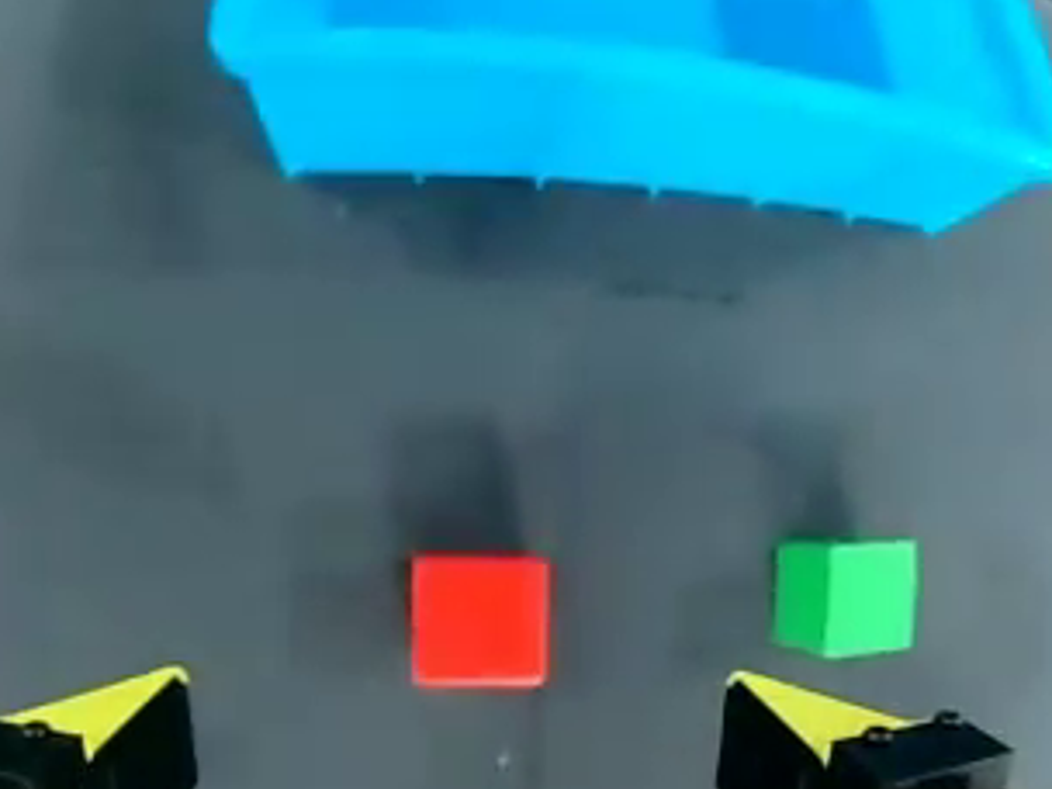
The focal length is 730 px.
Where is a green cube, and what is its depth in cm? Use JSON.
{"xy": [846, 596], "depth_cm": 16.6}
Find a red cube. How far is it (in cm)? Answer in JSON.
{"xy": [475, 603], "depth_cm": 16.0}
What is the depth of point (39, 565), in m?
0.179
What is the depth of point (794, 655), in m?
0.192
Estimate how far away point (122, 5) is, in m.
0.203
